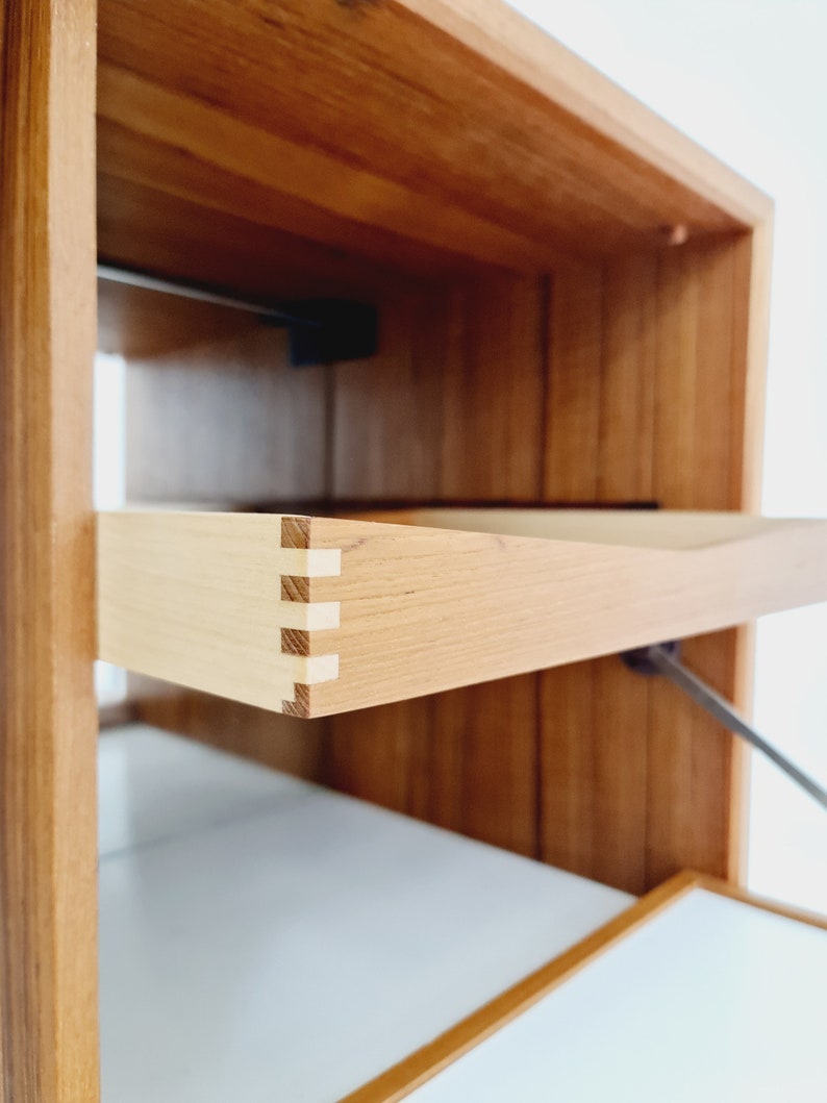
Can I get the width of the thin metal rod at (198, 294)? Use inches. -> 0.3 in
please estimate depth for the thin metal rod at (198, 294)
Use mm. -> 773 mm
